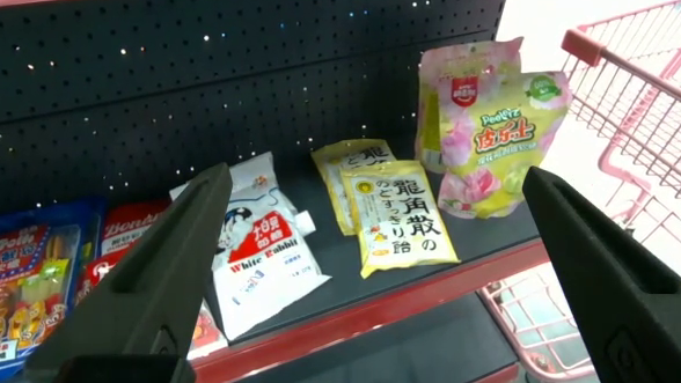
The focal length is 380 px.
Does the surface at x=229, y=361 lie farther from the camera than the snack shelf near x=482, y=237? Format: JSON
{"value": false}
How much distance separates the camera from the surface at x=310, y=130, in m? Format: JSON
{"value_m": 0.627}
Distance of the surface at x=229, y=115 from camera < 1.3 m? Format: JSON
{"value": true}
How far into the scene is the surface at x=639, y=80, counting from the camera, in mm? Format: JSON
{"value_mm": 448}
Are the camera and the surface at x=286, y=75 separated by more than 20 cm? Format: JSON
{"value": true}
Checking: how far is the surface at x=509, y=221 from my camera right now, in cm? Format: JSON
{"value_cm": 54.9}
